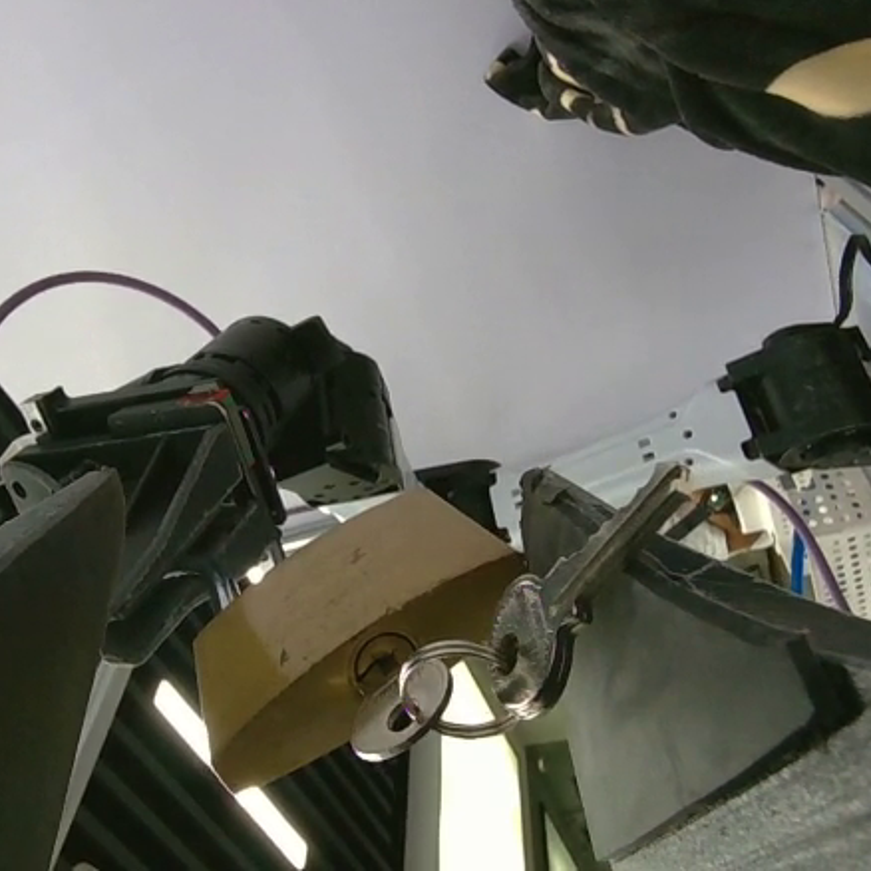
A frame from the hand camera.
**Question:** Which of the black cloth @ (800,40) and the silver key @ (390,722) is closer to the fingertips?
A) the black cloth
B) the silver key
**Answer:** B

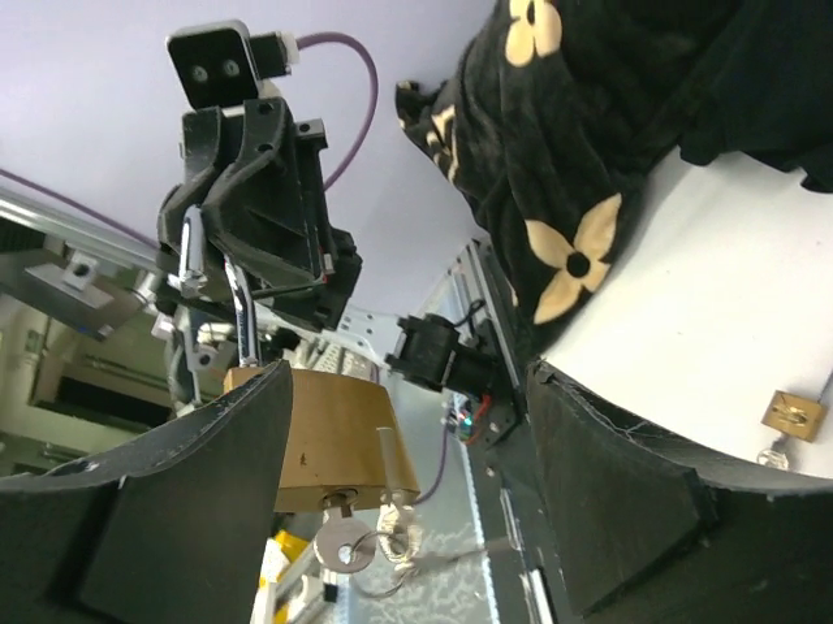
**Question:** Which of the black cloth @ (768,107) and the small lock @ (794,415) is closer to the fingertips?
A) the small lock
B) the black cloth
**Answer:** A

